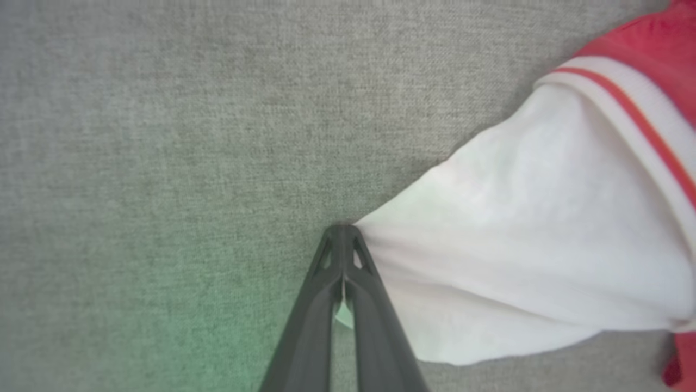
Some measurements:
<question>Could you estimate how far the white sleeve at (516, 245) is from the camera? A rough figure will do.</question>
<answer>9 cm</answer>
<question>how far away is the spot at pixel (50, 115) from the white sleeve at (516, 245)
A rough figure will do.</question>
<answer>16 cm</answer>
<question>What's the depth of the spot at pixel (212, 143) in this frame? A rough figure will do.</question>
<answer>8 cm</answer>
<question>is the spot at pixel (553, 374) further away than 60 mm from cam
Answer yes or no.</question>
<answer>yes</answer>
